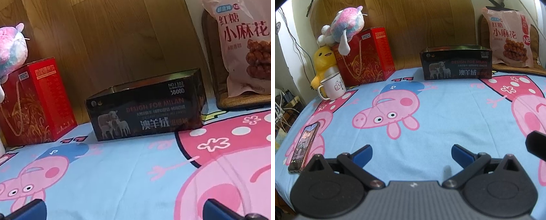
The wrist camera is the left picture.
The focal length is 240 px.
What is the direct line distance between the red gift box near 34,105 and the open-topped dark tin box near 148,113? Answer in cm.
29.8 centimetres
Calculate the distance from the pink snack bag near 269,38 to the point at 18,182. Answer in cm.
53.0 centimetres
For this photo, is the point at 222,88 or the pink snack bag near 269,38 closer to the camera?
the pink snack bag near 269,38
